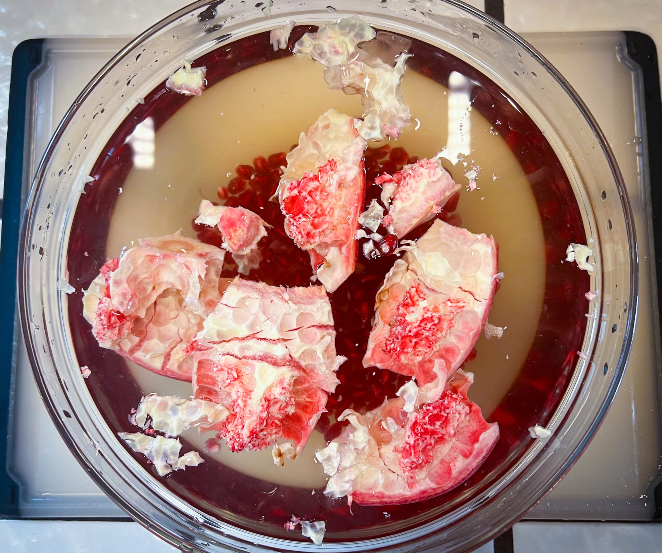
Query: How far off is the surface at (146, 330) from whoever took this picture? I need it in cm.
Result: About 30.5 centimeters
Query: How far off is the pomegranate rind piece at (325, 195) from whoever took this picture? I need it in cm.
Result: About 29.4 centimeters
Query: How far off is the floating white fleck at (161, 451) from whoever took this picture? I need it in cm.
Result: About 31.9 centimeters
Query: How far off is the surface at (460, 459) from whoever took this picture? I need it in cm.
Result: About 30.1 centimeters
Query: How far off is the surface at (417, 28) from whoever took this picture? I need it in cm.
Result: About 32.2 centimeters
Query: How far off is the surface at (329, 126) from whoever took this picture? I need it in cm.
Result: About 30.6 centimeters
